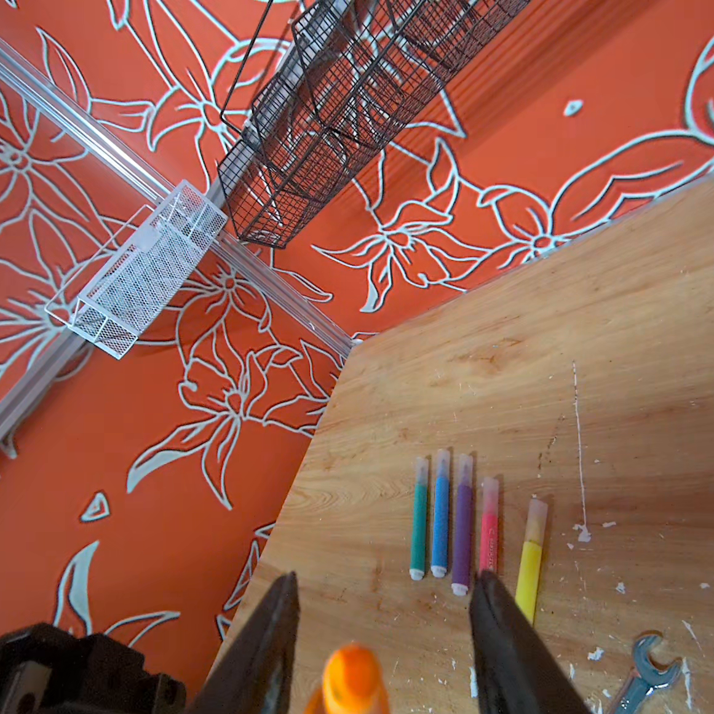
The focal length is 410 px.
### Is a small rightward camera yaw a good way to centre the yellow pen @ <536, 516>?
Yes.

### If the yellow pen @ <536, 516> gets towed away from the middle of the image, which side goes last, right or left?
Left.

